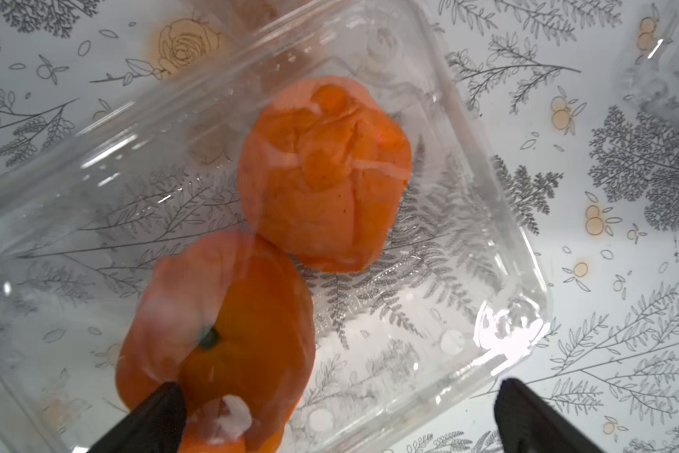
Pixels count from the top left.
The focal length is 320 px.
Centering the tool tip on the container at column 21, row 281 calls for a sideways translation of 0.15m to the left.
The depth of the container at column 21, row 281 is 0.15m.
